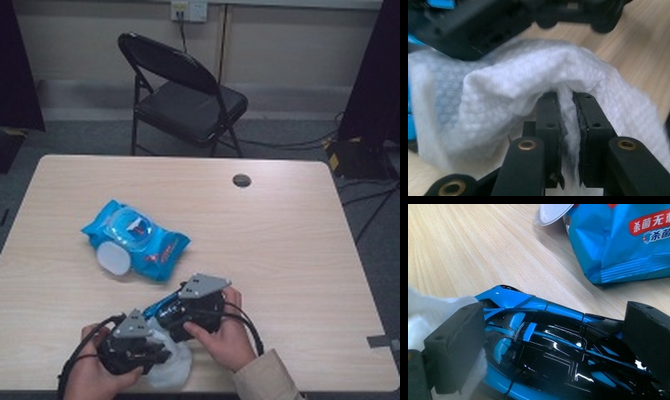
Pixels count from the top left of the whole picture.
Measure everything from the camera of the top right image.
> Find the difference in distance from the camera, the spot at pixel (410, 20) versus the white wet wipe at pixel (495, 90). Use cm. No need to be exact. Tell me briefly.
Roughly 3 cm farther from the camera.
> Find the difference in distance from the camera, the spot at pixel (579, 28) versus the spot at pixel (561, 89). Use cm. No need to be exact. Tell me briefly.
Roughly 8 cm farther from the camera.
> Find the difference in distance from the camera, the spot at pixel (425, 12) versus the spot at pixel (573, 96). Use cm. No need to be exact. Tell me briefly.
Roughly 2 cm farther from the camera.
> Find the difference in distance from the camera, the spot at pixel (659, 58) versus the spot at pixel (511, 114). Use cm. No need to be exact. Tell me briefly.
Roughly 9 cm farther from the camera.
> Say how far the spot at pixel (579, 28) is from the spot at pixel (659, 58). Use cm. No need to be exact. Tell me briefly.
roughly 7 cm
